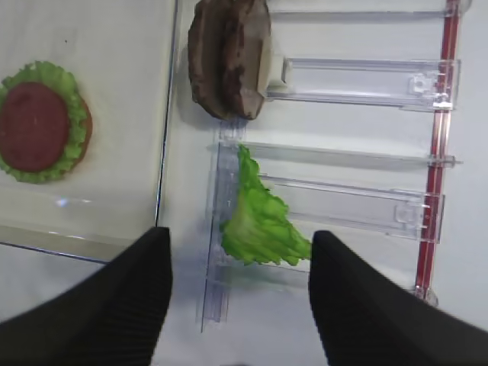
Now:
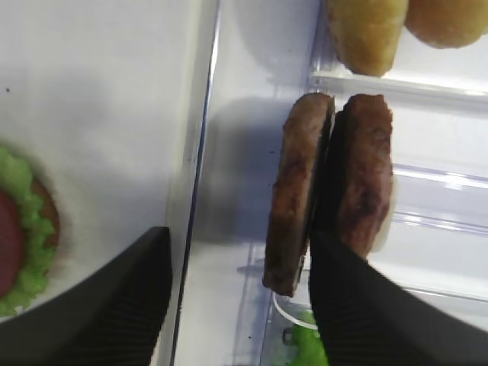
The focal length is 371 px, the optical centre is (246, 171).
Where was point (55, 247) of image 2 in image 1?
[88, 137]
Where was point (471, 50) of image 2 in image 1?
out of view
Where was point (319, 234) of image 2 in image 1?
on the gripper
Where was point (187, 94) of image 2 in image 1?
[170, 30]
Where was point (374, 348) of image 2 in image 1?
on the gripper
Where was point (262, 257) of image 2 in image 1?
[221, 138]
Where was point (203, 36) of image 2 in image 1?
out of view
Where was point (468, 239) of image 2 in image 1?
[361, 111]
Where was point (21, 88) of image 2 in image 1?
[74, 38]
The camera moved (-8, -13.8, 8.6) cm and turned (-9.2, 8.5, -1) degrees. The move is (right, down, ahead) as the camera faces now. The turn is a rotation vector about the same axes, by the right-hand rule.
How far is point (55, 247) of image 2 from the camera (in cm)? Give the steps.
Match in image 1: (88, 137)
Lens distortion: small
Without the rotation = (88, 137) rotated by (9.2, -8.5, 1) degrees = (13, 66)
Disparity in y = 66 - 247 = -181 px
Pixels from centre = 66 - 171 = -105 px
Depth = (focal length * move down - pixels from centre * move ahead) / disparity = (371 * (-13.8) - (-105) * 8.6) / (-181) = (-5119.8 - (-903)) / (-181) = -4216.8 / (-181) = 23.3 cm
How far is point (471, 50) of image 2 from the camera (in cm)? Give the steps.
Match in image 1: out of view, so can't triangulate
Depth: about 20.3 cm
